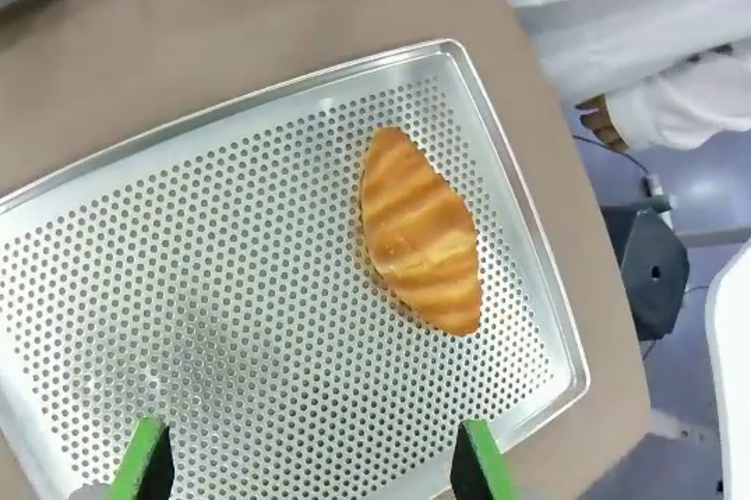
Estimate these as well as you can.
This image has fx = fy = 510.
Prompt: How much is the distance from the bread at (x=419, y=229) to the tray at (x=145, y=303), in centimetres? Tell me briefly.
Response: Approximately 18 cm.

Prompt: Before I do anything, I need to know how wide the bread at (x=419, y=229) is. I need it in centimetres. Answer in a sentence.
Response: I'd estimate 7 cm.

Prompt: The length of the bread at (x=419, y=229) is what, in centimetres? Answer in a sentence.
Response: I'd put the bread at (x=419, y=229) at 12 cm.

